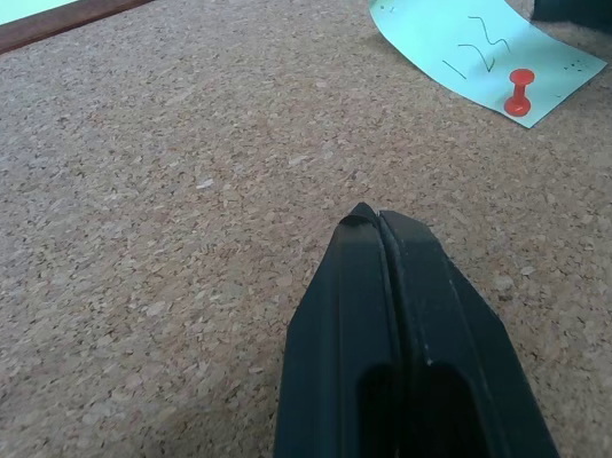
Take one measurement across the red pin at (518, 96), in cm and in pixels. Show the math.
Real size ≈ 1.4 cm
Edges: (516, 116), (522, 69)
Size in pixels = √((522 − 516)² + (116 − 69)²) = 47 px
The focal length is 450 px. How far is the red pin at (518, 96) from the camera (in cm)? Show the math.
Distance from the camera = focal length × real size / size in pixels = 450 × 1.4 / 47 = 13.4 cm
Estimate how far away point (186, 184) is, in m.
0.119
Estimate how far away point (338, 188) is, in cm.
11.8
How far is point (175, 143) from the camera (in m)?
0.130
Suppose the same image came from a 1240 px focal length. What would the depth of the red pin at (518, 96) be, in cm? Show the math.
Distance from the camera = focal length × real size / size in pixels = 1240 × 1.4 / 47 = 36.9 cm
